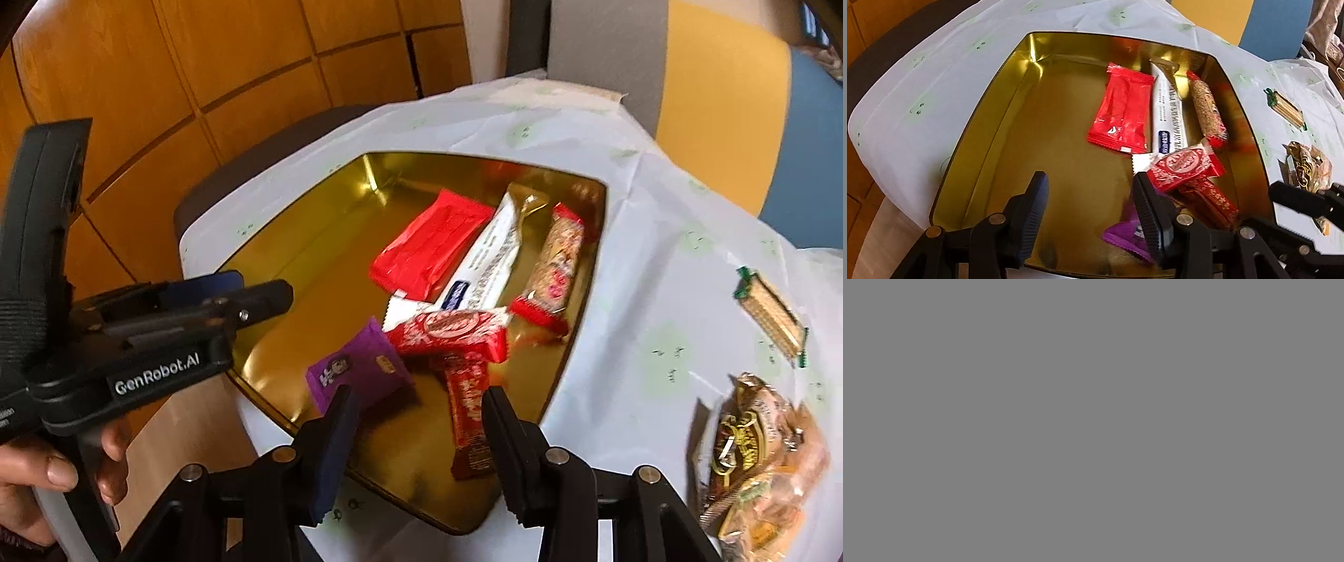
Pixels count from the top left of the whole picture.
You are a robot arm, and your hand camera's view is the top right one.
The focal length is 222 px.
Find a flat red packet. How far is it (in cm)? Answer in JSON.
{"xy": [1122, 114], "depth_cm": 23.6}
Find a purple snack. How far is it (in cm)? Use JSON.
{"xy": [1124, 234], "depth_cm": 15.3}
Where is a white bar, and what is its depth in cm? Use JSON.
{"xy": [1170, 114], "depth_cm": 24.6}
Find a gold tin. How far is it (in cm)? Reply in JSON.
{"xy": [987, 118], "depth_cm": 20.8}
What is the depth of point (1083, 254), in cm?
15.8
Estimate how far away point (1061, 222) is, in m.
0.176
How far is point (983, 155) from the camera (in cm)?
20.4
